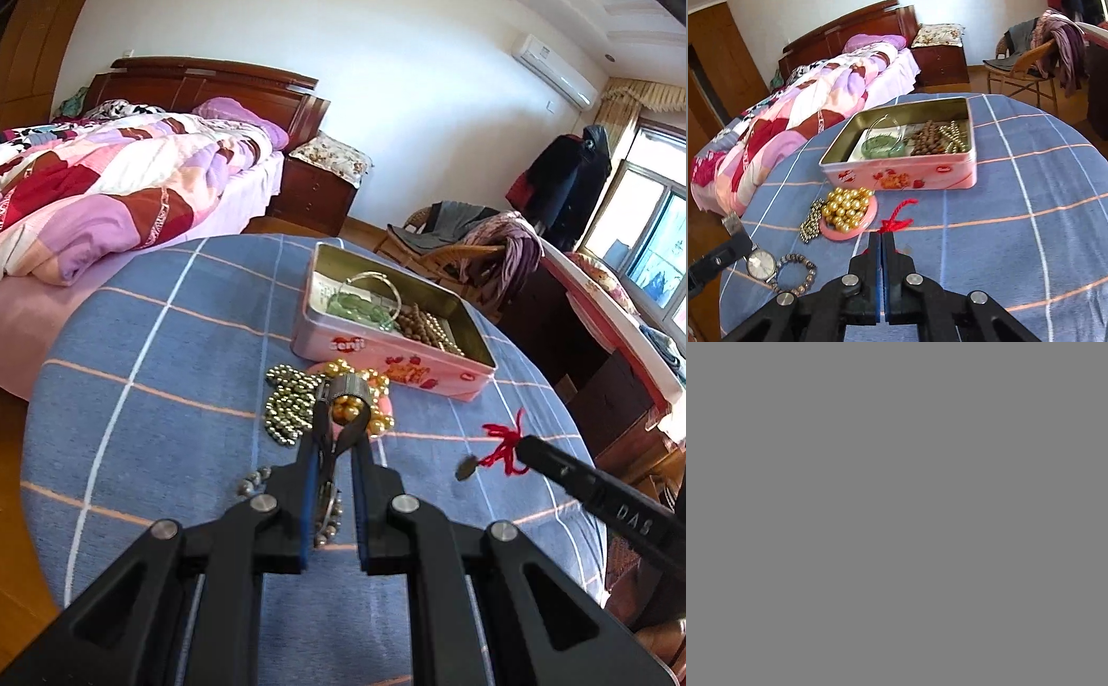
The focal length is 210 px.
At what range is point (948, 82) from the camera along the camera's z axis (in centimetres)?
199.2

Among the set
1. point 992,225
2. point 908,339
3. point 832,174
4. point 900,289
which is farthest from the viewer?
point 832,174

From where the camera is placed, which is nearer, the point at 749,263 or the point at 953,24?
the point at 749,263

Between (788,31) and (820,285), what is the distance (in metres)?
3.28

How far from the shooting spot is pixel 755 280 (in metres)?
0.19

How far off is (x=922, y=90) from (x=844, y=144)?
189.1 centimetres

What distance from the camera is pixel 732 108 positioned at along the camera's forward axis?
2.28 m

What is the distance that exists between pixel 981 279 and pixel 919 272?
56 mm

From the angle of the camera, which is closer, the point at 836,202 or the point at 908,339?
the point at 908,339

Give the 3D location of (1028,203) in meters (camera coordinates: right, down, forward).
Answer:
(0.137, 0.031, 0.185)

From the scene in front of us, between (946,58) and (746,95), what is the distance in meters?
2.96

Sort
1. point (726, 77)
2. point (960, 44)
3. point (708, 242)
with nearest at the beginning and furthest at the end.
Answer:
point (708, 242) → point (960, 44) → point (726, 77)

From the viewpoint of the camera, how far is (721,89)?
6.745 ft

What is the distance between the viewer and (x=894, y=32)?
1853mm

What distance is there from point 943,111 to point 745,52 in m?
3.84

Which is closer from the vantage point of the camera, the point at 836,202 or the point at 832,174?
the point at 836,202

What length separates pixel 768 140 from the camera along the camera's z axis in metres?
0.80

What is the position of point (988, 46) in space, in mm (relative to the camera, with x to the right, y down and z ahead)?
(1045, -1388, 1873)

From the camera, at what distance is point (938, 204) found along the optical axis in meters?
0.22

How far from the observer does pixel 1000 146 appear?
10.29 inches

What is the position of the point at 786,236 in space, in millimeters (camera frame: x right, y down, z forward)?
(-149, 87, 242)

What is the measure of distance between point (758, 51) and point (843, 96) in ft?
10.20

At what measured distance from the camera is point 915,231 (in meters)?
0.20
